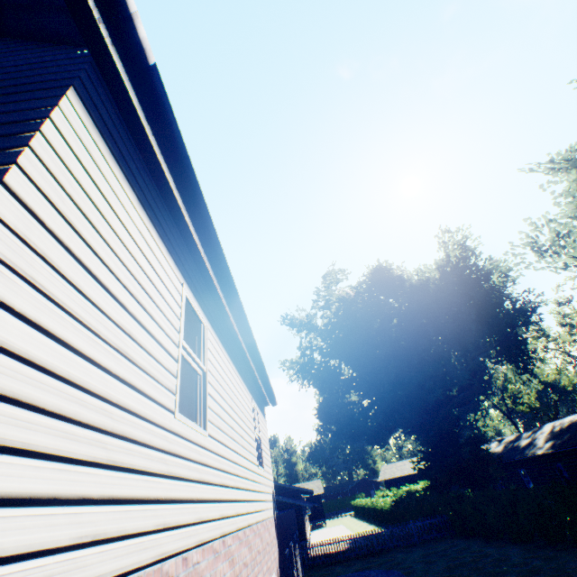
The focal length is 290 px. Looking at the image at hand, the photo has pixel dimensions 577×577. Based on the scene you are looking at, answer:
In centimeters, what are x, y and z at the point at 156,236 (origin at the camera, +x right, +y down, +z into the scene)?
(-137, -54, 300)

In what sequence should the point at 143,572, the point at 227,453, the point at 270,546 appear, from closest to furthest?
1. the point at 143,572
2. the point at 227,453
3. the point at 270,546

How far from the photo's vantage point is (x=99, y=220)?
2.01 metres

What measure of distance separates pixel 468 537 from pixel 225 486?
24203 millimetres

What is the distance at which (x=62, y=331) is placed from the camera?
149cm

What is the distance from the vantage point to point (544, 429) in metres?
28.5

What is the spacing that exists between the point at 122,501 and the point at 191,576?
1.37 metres

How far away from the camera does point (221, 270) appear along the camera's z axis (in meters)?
4.50

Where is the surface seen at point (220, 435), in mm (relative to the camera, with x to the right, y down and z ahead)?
(-954, 2066, 4043)

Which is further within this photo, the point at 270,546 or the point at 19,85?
the point at 270,546

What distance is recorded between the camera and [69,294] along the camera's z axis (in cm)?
159

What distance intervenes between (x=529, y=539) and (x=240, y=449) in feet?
66.0

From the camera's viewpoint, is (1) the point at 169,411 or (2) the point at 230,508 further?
(2) the point at 230,508

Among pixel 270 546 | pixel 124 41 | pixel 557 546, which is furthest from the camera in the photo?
pixel 557 546

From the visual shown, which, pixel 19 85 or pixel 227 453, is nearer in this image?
pixel 19 85

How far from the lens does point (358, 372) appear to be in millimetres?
36438

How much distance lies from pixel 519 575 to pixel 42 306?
1806 cm

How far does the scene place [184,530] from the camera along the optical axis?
2443 millimetres

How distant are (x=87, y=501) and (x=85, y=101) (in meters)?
2.56

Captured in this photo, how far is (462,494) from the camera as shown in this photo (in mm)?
19297

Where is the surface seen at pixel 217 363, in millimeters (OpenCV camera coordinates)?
(-1136, 1208, 4629)

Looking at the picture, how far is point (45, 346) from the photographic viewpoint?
1365mm

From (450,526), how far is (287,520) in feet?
57.7
